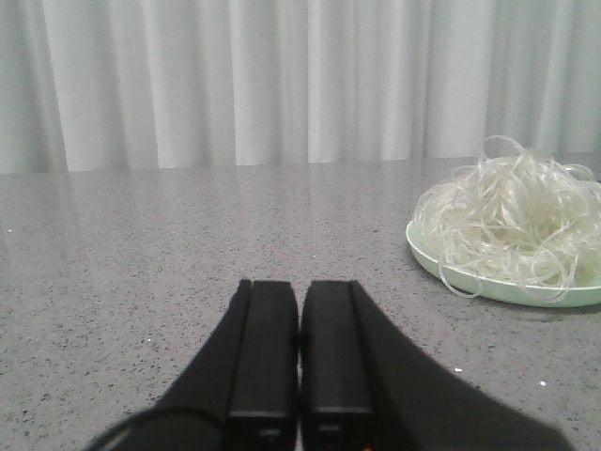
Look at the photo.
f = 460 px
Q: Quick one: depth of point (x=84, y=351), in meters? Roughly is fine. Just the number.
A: 0.29
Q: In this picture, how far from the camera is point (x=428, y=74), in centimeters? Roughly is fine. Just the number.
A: 79
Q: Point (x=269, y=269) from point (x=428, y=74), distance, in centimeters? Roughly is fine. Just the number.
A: 54
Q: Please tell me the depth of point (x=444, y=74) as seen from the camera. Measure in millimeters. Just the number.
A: 782
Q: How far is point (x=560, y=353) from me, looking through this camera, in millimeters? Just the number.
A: 276
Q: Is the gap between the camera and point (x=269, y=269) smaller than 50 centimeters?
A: yes
